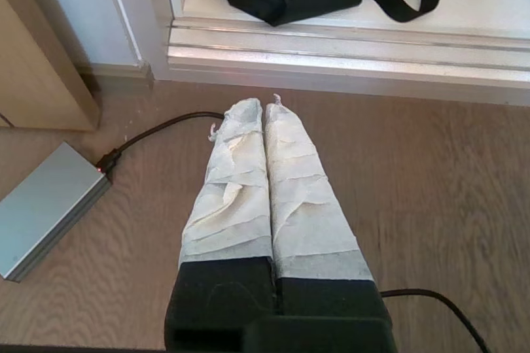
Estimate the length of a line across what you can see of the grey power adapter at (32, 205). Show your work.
True size: about 11.1 cm
Endpoints: (15, 188), (62, 235)
Size in pixels = sqrt((62 - 15)^2 + (235 - 188)^2) = 66 px
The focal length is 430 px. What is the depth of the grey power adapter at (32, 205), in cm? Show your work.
Depth = focal length * true size / size in pixels = 430 * 11.1 / 66 = 72.3 cm
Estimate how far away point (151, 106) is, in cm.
82.1
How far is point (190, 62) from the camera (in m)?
0.795
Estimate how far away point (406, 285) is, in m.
0.676
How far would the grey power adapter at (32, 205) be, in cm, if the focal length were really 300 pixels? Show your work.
Depth = focal length * true size / size in pixels = 300 * 11.1 / 66 = 50.5 cm
